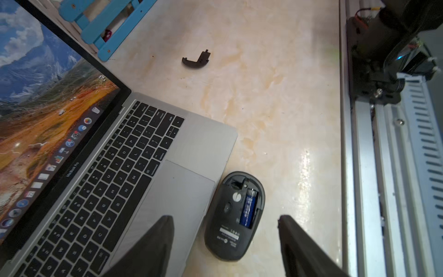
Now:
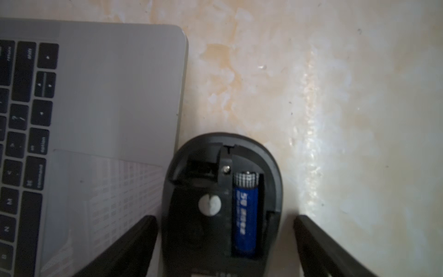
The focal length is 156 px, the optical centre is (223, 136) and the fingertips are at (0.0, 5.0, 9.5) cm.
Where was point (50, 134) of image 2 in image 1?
[166, 152]
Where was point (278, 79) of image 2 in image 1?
[271, 160]
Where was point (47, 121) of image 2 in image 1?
[167, 147]
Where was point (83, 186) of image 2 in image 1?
[174, 180]
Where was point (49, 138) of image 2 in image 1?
[165, 154]
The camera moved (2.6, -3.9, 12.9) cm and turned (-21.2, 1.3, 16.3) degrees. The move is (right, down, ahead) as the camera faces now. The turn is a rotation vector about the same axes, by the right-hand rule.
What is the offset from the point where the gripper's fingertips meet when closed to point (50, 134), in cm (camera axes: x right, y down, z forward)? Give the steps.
Same point in image 1: (166, 152)
Lens distortion: small
Corrected for the turn = (166, 152) rotated by (21.2, -1.3, -16.3) degrees = (160, 111)
Parallax in x = 160 - 50 = 110 px
Pixels from centre = 160 - 223 = -63 px
Depth = (focal length × move right - pixels from centre × move ahead) / parallax = (156 × 2.6 - (-63) × 12.9) / 110 = (405.6 - (-812.7)) / 110 = 1218.3 / 110 = 11.1 cm
Right of the camera = (x - centre x) × depth / focal length = (50 - 223) × 11.1 / 156 = -12.3 cm
Down from the camera = (y - centre y) × depth / focal length = (134 - 136) × 11.1 / 156 = -0.1 cm
From the fingertips = (right, down, depth) - fingertips = (-12.3, -0.1, 11.1) - (0.0, 5.0, 9.5) = (-12.3, -5.1, 1.6) cm
Would closing now pinch that exact spot? no
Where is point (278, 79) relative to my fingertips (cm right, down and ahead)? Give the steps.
Same point in image 1: (271, 160)
Lens distortion: small
Corrected for the turn = (271, 160) rotated by (21.2, -1.3, -16.3) degrees = (265, 88)
Parallax in x = 265 - 278 = -13 px
Pixels from centre = 265 - 223 = 42 px
Depth = (focal length × move right - pixels from centre × move ahead) / parallax = (156 × 2.6 - 42 × 12.9) / (-13) = (405.6 - 541.8) / (-13) = -136.2 / (-13) = 10.5 cm
Right of the camera ≈ 3.7 cm
Down from the camera ≈ -3.6 cm
From the fingertips = (right, down, depth) - fingertips = (3.7, -3.6, 10.5) - (0.0, 5.0, 9.5) = (3.7, -8.6, 1.0) cm
Would closing now pinch that exact spot? no
